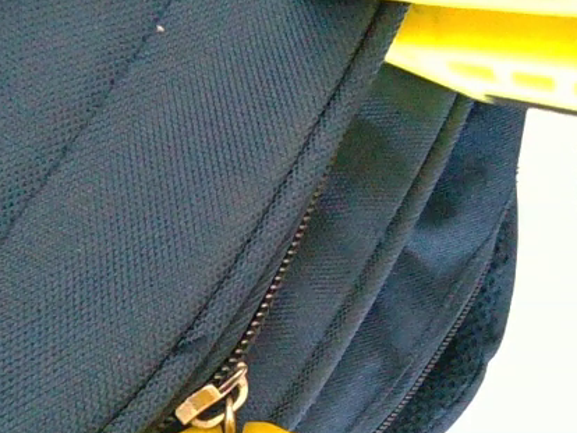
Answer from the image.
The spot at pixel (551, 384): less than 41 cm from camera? Yes.
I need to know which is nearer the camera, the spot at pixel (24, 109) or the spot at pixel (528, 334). spot at pixel (24, 109)
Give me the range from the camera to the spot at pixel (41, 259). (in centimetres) 7.2
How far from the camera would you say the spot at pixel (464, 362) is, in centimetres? 15.4
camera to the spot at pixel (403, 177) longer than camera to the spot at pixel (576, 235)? No.
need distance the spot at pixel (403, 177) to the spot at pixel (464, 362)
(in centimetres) 6.5
